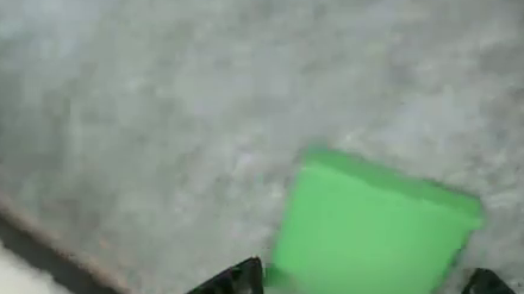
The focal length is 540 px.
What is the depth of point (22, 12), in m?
0.109
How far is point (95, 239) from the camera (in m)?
0.138
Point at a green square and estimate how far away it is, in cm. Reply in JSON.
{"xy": [373, 236], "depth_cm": 11.9}
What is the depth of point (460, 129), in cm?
10.7
